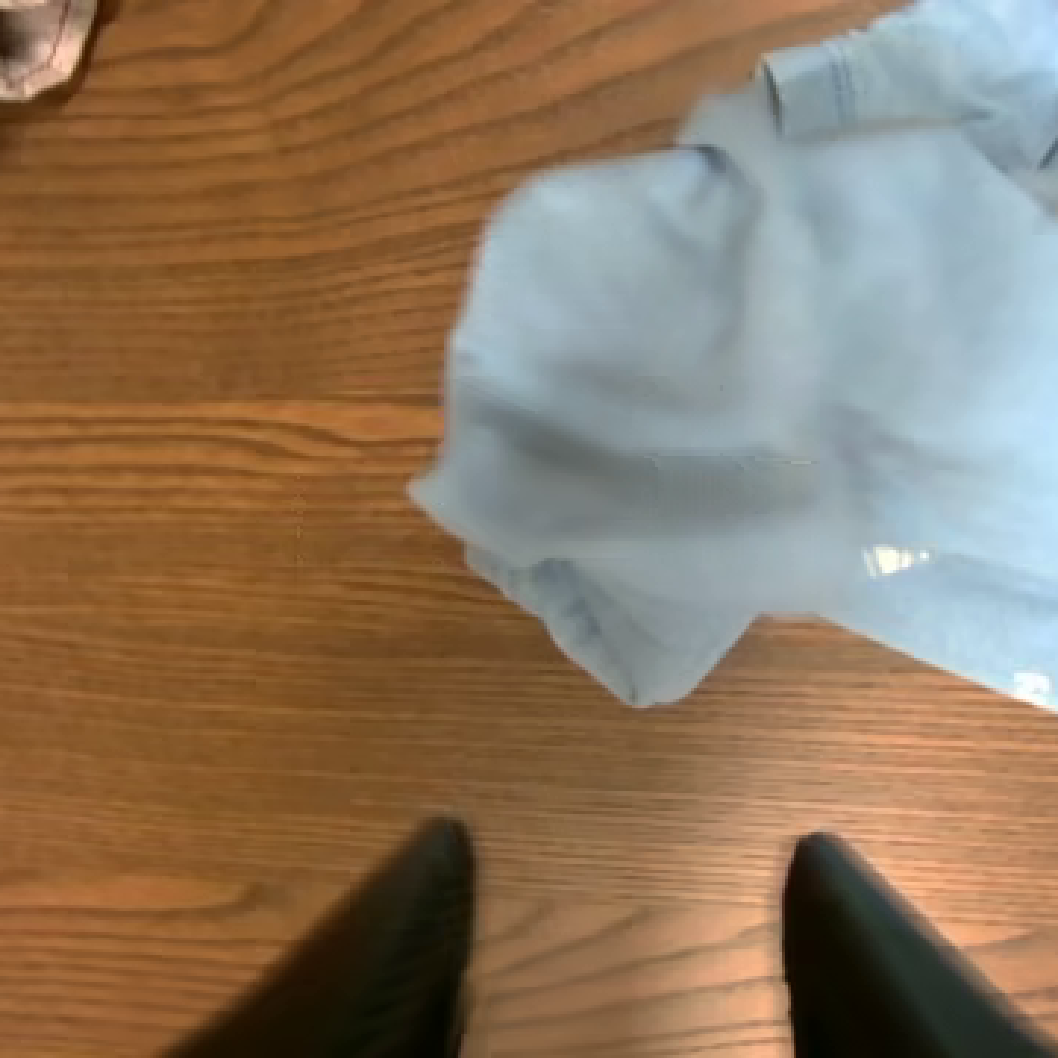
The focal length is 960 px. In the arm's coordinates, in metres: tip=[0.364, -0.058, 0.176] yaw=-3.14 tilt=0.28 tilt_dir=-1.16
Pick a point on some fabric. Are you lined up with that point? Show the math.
Fabric: at (1033, 365)
Going straight down, the gripper lands at: (705, 522)
Gap right in the picture ≈ 0.086 m
Gap up in the picture ≈ 0.046 m
Picture right, in the arm's axes = (cos(yaw), sin(yaw)) = (cos(-3.14), sin(-3.14)) = (-1.000, -0.002)
Picture up, in the arm's axes = (-sin(yaw), cos(yaw)) = (0.002, -1.000)
Move = gap right * picture right + gap up * picture up = 0.086 * (-1.000, -0.002) + 0.046 * (0.002, -1.000) = (-0.086, -0.046) m
New position = tip + move = (0.364, -0.058) + (-0.086, -0.046) = (0.278, -0.104) m
Length of the move = sqrt((-0.086)^2 + (-0.046)^2) = 0.098 m
Lined up (within 0.02 m)? 0.098 >= 0.02, so no
